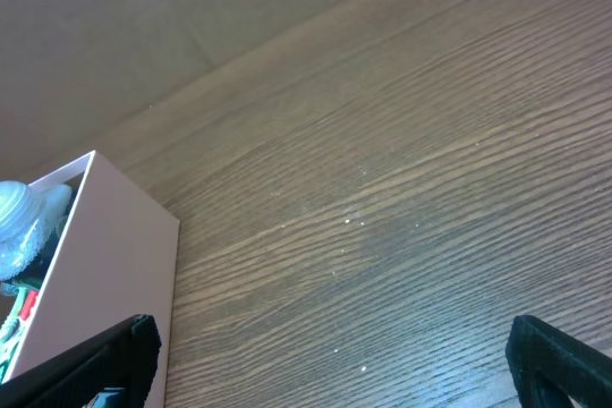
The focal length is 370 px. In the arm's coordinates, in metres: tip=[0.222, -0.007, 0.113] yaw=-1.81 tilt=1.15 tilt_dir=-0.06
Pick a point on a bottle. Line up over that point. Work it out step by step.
Bottle: pixel (17, 215)
Where the gripper would land: below the picture
Error right in the picture ≈ -0.232 m
Error up in the picture ≈ 0.113 m
Picture right, in the arm's axes = (cos(yaw), sin(yaw)) = (cos(-1.81), sin(-1.81)) = (-0.237, -0.972)
Picture up, in the arm's axes = (-sin(yaw), cos(yaw)) = (0.972, -0.237)
Move = error right × picture right + error up × picture up = -0.232 × (-0.237, -0.972) + 0.113 × (0.972, -0.237) = (0.165, 0.199) m
Target = tip + move = (0.222, -0.007) + (0.165, 0.199) = (0.387, 0.192) m
Distance to move = √(0.165² + 0.199²) = 0.259 m
Lined up before the move (within 0.02 m)? 0.259 ≥ 0.02, so no
